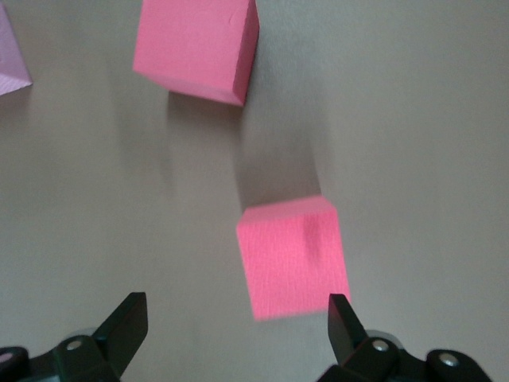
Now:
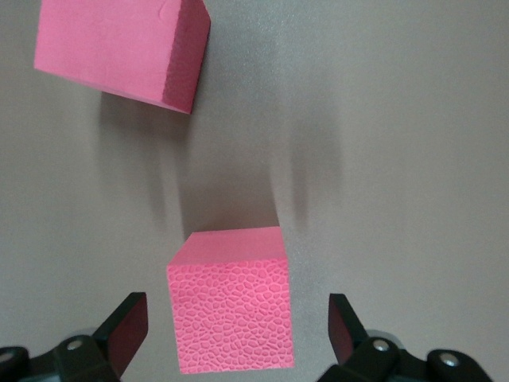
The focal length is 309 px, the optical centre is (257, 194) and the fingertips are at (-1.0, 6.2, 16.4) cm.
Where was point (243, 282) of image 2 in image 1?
[301, 235]
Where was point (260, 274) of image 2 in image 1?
[314, 228]
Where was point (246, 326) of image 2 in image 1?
[307, 273]
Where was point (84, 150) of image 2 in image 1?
[155, 140]
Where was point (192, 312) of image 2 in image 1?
[260, 264]
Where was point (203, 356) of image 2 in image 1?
[273, 300]
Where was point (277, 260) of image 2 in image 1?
[328, 214]
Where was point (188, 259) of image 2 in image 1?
[252, 220]
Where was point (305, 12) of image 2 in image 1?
[339, 13]
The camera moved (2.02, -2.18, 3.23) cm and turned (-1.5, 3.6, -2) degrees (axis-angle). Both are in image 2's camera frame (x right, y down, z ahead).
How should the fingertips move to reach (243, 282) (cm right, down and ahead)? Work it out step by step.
Same point in image 1: (301, 235)
Lens distortion: small
Without the rotation = (301, 235) rotated by (1.5, -3.6, 2) degrees = (280, 228)
Disparity in y = 228 - 282 = -54 px
Pixels from centre = 228 - 194 = 34 px
Depth = (focal length * move down - pixels from centre * move ahead) / disparity = (309 * (-2.18) - 34 * 3.23) / (-54) = (-673.62 - 109.82) / (-54) = -783.44 / (-54) = 14.5 cm
Right of the camera = (x - centre x) * depth / focal length = (243 - 257) * 14.5 / 309 = -0.7 cm
Down from the camera = (y - centre y) * depth / focal length = (282 - 194) * 14.5 / 309 = 4.1 cm
Offset = (right, down, depth) - fingertips = (-0.7, 4.1, 14.5) - (-1.0, 6.2, 16.4) = (0.3, -2.1, -1.9) cm
If I closed now, would that point be between the fingertips? no
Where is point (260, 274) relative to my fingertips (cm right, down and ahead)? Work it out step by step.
Same point in image 1: (314, 228)
Lens distortion: small
Without the rotation = (314, 228) rotated by (1.5, -3.6, 2) degrees = (293, 221)
Disparity in y = 221 - 274 = -53 px
Pixels from centre = 221 - 194 = 27 px
Depth = (focal length * move down - pixels from centre * move ahead) / disparity = (309 * (-2.18) - 27 * 3.23) / (-53) = (-673.62 - 87.21) / (-53) = -760.83 / (-53) = 14.4 cm
Right of the camera = (x - centre x) * depth / focal length = (260 - 257) * 14.4 / 309 = 0.1 cm
Down from the camera = (y - centre y) * depth / focal length = (274 - 194) * 14.4 / 309 = 3.7 cm
Offset = (right, down, depth) - fingertips = (0.1, 3.7, 14.4) - (-1.0, 6.2, 16.4) = (1.1, -2.5, -2.0) cm
If I closed now, would that point be between the fingertips? no
